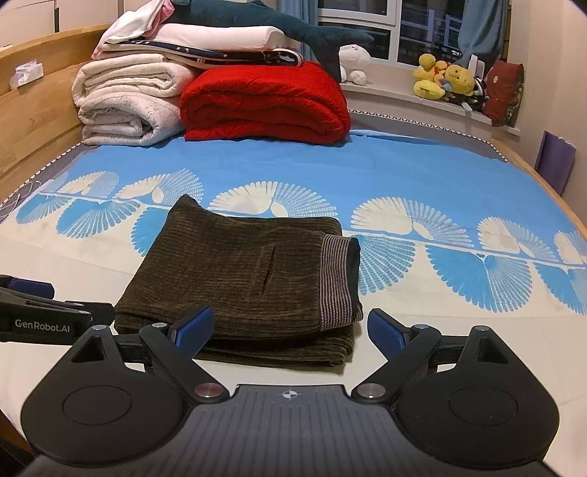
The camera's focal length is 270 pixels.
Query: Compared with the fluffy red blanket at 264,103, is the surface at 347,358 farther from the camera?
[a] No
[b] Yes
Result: a
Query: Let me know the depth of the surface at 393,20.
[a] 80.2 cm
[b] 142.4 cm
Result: b
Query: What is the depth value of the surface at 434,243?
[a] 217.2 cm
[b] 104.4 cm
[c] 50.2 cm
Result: c
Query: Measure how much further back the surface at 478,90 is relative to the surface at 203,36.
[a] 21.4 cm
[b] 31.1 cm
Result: b
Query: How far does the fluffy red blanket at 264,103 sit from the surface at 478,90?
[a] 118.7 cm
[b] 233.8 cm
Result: a
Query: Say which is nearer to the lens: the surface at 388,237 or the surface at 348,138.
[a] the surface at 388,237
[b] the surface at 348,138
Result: a
